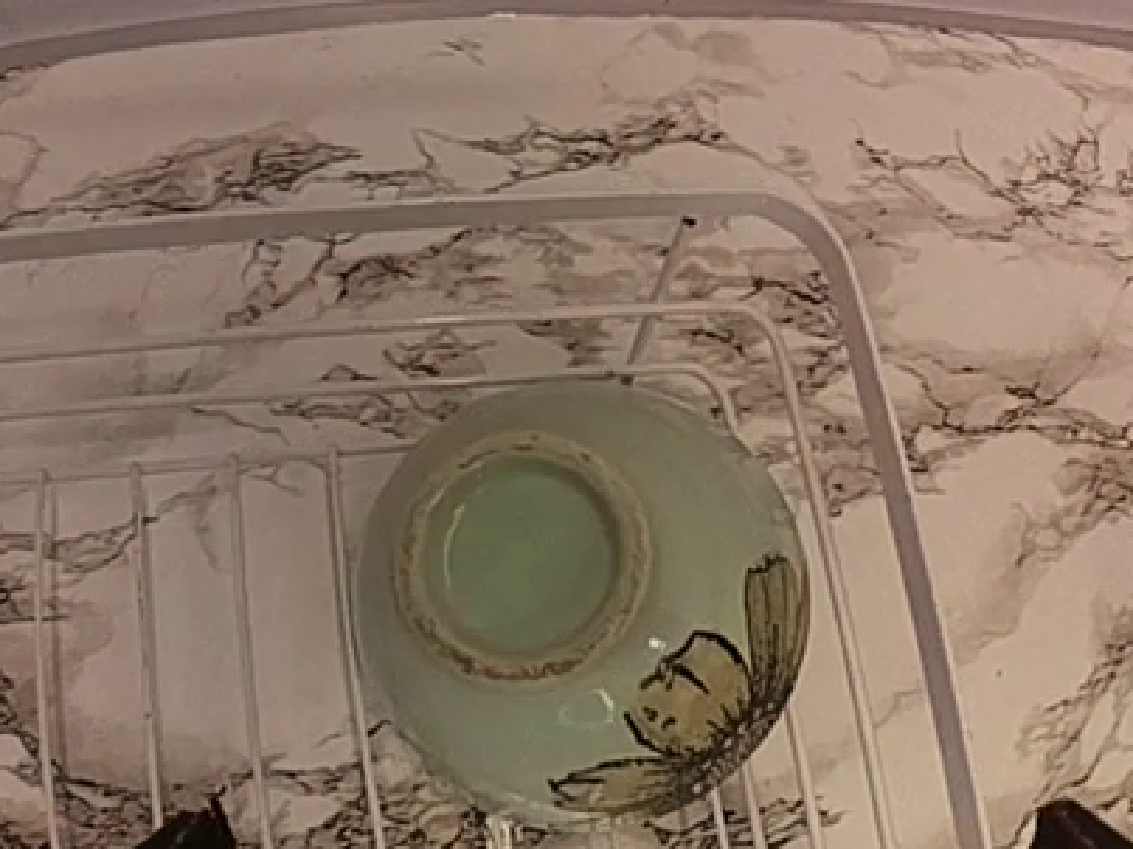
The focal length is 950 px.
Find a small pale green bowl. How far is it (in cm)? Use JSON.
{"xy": [580, 603], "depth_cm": 18.8}
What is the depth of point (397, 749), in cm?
25.4
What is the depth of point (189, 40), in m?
0.334
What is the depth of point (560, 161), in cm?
34.7
